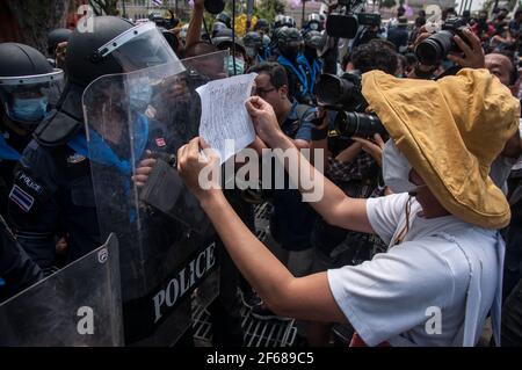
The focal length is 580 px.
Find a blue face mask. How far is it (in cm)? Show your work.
Position in the image: (29, 109)
Opposite edges: (12, 111), (46, 107)
Apparent size = sqrt((46 - 12)^2 + (111 - 107)^2) = 34 px
Physical size: about 13.7 cm
Distance from the camera = focal length * physical size / apparent size = 580 * 13.7 / 34 = 233.7 cm
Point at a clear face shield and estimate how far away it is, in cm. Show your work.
Position in the image: (139, 48)
Opposite edges: (98, 50), (171, 48)
Apparent size = sqrt((171 - 98)^2 + (50 - 48)^2) = 73 px
Physical size: about 21.8 cm
Distance from the camera = focal length * physical size / apparent size = 580 * 21.8 / 73 = 173.2 cm
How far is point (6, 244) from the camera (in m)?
1.536
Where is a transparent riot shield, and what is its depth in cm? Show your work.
Position in the image: (157, 201)
Opposite edges: (145, 69), (164, 345)
Apparent size = sqrt((164 - 145)^2 + (345 - 69)^2) = 277 px
Physical size: about 75.1 cm
Distance from the camera = focal length * physical size / apparent size = 580 * 75.1 / 277 = 157.2 cm
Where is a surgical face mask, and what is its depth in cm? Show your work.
Position in the image: (396, 169)
Opposite edges: (386, 142), (404, 191)
Apparent size = sqrt((404 - 386)^2 + (191 - 142)^2) = 52 px
Physical size: about 13.8 cm
Distance from the camera = focal length * physical size / apparent size = 580 * 13.8 / 52 = 153.9 cm
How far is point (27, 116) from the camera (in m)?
2.269
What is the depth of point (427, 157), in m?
1.367
